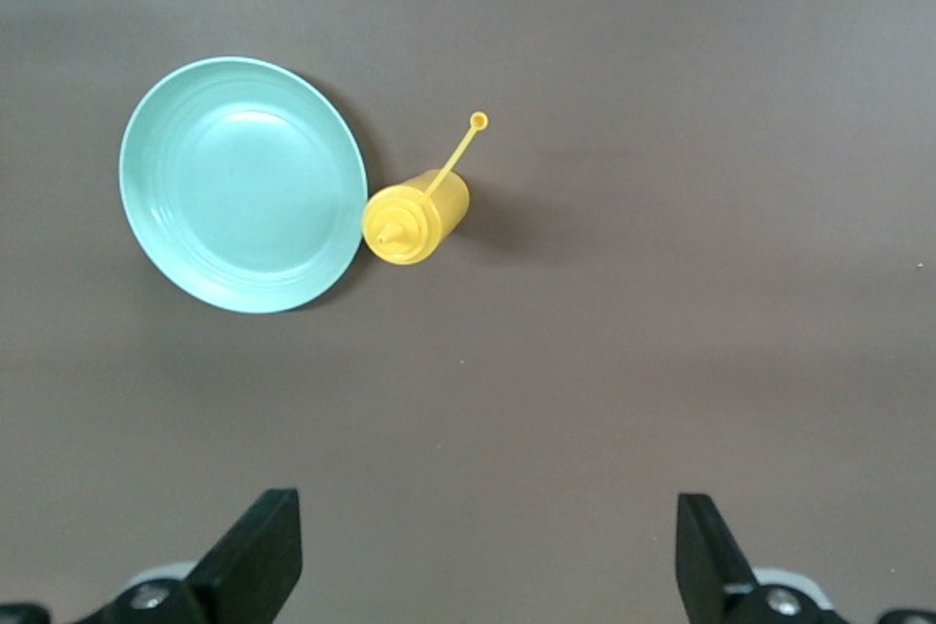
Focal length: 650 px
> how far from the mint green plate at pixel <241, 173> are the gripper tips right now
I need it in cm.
My estimate: 44.2 centimetres.
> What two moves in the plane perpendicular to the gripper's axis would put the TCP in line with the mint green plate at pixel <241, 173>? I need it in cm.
You'd move 22.3 centimetres left and 9.7 centimetres up.
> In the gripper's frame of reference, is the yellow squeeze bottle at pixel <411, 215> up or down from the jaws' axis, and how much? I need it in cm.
It's 6.8 centimetres up.
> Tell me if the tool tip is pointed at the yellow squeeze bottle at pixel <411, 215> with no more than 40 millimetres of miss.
no
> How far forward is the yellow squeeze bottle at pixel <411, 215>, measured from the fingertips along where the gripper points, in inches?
Around 8.5 inches forward.
